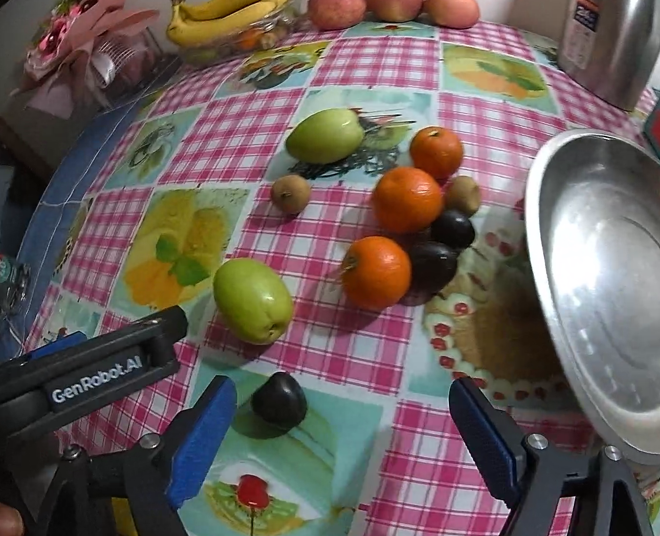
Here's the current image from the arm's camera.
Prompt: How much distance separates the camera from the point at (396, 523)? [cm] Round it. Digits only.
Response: 11

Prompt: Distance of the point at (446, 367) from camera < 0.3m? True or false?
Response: true

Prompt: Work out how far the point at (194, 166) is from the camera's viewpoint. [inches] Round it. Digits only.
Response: 10

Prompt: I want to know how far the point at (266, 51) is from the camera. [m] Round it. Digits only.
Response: 0.33

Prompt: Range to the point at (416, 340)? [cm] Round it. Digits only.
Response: 15

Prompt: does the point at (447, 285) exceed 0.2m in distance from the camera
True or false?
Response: false

